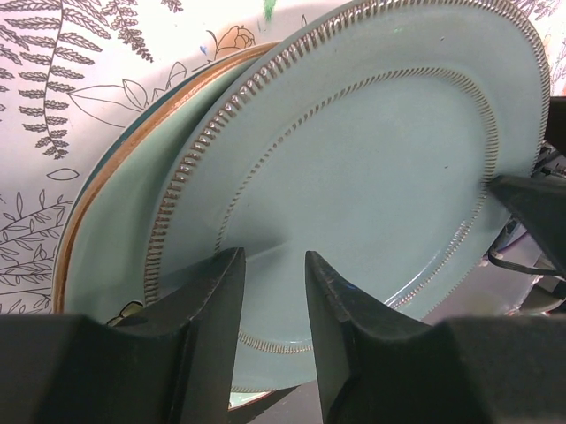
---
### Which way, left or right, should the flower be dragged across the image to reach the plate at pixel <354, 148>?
Right.

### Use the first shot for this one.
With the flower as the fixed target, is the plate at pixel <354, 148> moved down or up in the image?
Up.

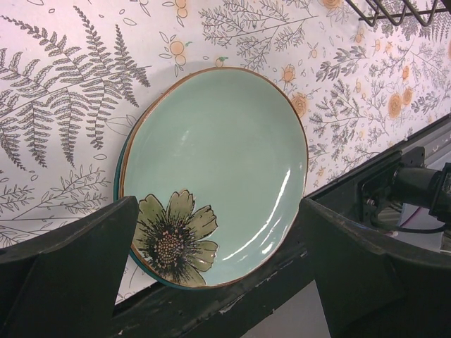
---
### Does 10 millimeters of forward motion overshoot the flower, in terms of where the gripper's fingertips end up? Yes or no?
No.

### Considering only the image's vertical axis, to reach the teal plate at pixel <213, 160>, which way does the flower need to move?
Up.

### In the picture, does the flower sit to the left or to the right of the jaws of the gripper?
Left.

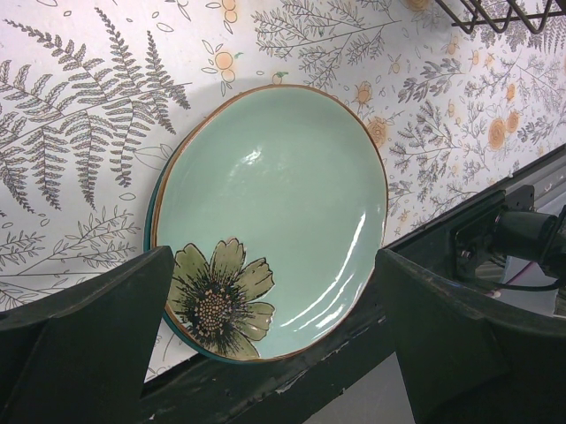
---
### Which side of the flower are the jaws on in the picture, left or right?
Right.

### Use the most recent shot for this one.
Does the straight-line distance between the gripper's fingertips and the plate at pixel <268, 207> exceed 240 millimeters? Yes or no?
No.

